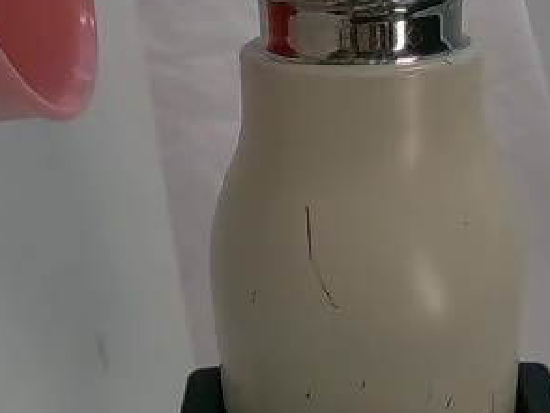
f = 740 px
### what is distance of pixel (378, 225) to the camera
[cm]
The depth is 13.4 centimeters.

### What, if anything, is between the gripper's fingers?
A cream-coloured bottle with a shiny metal neck is between the black fingers.

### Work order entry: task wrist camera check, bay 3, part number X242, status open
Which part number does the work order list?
The work order lists part number X242.

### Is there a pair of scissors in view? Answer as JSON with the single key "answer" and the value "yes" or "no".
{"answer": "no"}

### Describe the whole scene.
A cream-coloured bottle with dark scratches and a shiny metal neck fills much of the view, with black gripper fingers at its lower sides. Part of a pink, rounded object shows at the upper left. The background is pale grey and white.

